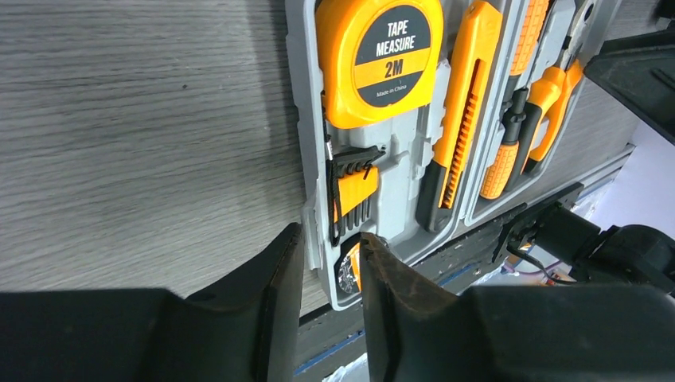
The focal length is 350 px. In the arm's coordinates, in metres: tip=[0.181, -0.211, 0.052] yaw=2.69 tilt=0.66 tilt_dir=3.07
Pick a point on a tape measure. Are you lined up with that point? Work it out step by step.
Tape measure: pixel (378, 36)
Spot straight below the gripper: (282, 186)
Offset right in the image ≈ 0.030 m
Offset up in the image ≈ 0.075 m
Image right, in the arm's axes = (cos(yaw), sin(yaw)) = (cos(2.69), sin(2.69)) = (-0.900, 0.436)
Image up, in the arm's axes = (-sin(yaw), cos(yaw)) = (-0.436, -0.900)
Move = offset right * image right + offset up * image up = 0.030 * (-0.900, 0.436) + 0.075 * (-0.436, -0.900) = (-0.060, -0.054) m
Goal = tip + move = (0.181, -0.211) + (-0.060, -0.054) = (0.121, -0.265) m
Length of the move = sqrt((-0.060)^2 + (-0.054)^2) = 0.081 m
Lined up (within 0.02 m)? 0.081 >= 0.02, so no
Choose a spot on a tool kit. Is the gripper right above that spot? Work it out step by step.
Tool kit: pixel (432, 79)
Spot straight below the gripper: (282, 186)
Offset right in the image ≈ 0.066 m
Offset up in the image ≈ 0.051 m
Image right, in the arm's axes = (cos(yaw), sin(yaw)) = (cos(2.69), sin(2.69)) = (-0.900, 0.436)
Image up, in the arm's axes = (-sin(yaw), cos(yaw)) = (-0.436, -0.900)
Move = offset right * image right + offset up * image up = 0.066 * (-0.900, 0.436) + 0.051 * (-0.436, -0.900) = (-0.082, -0.017) m
Goal = tip + move = (0.181, -0.211) + (-0.082, -0.017) = (0.099, -0.228) m
Length of the move = sqrt((-0.082)^2 + (-0.017)^2) = 0.084 m
Lined up (within 0.02 m)? 0.084 >= 0.02, so no
